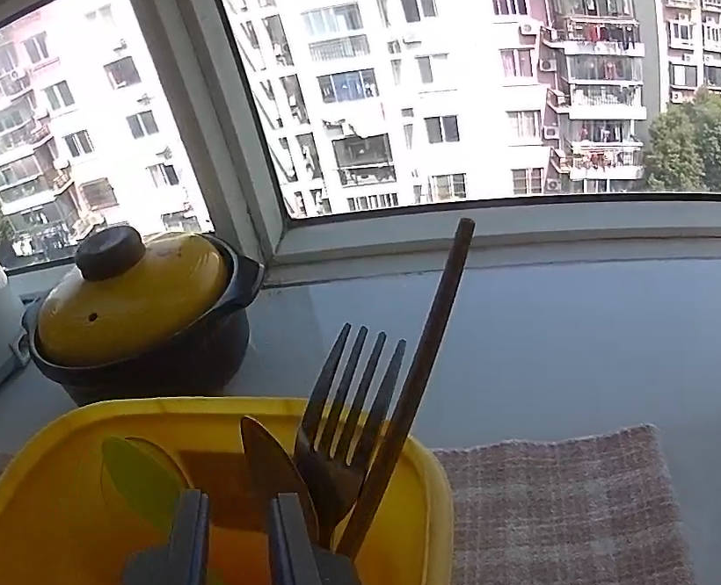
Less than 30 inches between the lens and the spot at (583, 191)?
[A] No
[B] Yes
B
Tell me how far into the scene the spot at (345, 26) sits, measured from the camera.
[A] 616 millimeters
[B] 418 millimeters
B
